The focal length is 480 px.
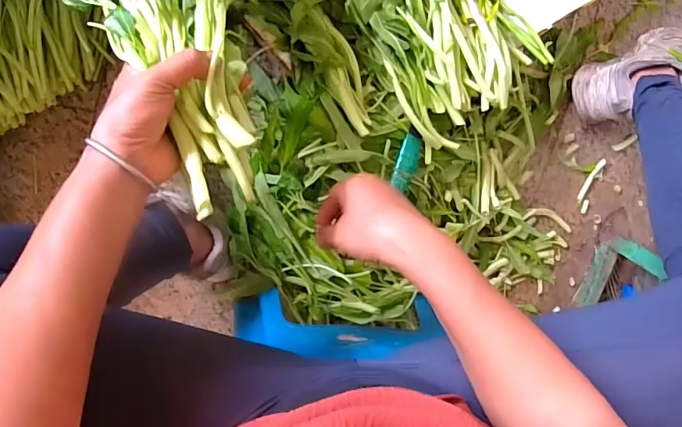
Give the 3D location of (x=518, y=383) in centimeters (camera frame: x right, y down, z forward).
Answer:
(12.4, 11.3, 30.2)

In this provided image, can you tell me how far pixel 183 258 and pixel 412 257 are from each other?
259 mm

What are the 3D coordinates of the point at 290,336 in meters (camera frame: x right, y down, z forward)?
(-0.053, 0.128, 0.493)

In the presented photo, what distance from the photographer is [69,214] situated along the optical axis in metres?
0.246

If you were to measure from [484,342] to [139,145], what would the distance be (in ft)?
0.862

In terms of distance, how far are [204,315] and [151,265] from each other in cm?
20.0

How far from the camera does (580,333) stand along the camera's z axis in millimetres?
340

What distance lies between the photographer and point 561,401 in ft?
0.933

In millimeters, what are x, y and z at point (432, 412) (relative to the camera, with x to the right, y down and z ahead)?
(57, 119, 271)

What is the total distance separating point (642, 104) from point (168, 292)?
0.664m

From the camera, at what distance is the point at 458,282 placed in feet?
1.081

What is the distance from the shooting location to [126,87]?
28.4 cm

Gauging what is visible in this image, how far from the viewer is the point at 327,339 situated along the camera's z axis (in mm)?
495

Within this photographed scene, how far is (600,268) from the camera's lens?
0.655 meters

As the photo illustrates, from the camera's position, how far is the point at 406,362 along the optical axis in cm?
39.7

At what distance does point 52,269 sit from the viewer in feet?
0.742
